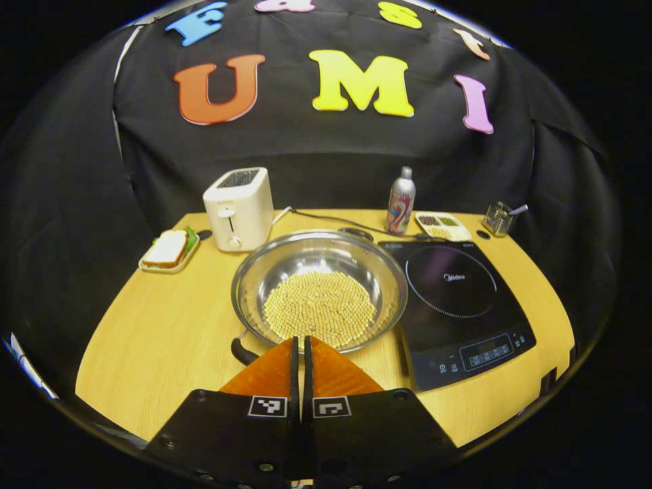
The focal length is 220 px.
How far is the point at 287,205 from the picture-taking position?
30.57 inches

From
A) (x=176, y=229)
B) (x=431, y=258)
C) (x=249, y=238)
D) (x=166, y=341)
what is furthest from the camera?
(x=176, y=229)

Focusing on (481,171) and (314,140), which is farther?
(481,171)

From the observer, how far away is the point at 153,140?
0.507 m

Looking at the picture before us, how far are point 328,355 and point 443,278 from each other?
32.4 centimetres

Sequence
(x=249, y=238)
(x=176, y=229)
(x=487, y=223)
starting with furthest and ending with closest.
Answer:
(x=487, y=223), (x=176, y=229), (x=249, y=238)

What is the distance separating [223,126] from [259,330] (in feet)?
2.296

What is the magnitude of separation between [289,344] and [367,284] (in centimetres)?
26.9

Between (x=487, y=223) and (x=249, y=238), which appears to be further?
(x=487, y=223)

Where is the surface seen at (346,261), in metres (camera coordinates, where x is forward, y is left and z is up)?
(0.401, -0.039, -0.035)

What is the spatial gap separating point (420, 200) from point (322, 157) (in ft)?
1.409

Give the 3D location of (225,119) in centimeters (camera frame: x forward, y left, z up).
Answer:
(55.1, 32.1, 47.8)

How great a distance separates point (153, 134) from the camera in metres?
0.490

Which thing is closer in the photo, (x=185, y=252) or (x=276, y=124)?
(x=185, y=252)

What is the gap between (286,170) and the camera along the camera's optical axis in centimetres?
70.1

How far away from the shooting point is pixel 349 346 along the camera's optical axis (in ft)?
0.904

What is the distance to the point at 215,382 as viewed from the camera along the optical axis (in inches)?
8.41

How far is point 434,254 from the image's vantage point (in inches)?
16.34

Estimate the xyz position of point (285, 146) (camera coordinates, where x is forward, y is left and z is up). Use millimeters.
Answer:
(649, 129, 374)

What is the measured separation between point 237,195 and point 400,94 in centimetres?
68.6

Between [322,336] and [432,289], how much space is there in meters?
0.202

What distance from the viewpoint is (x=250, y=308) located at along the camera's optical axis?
304 millimetres

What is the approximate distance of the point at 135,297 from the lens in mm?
315
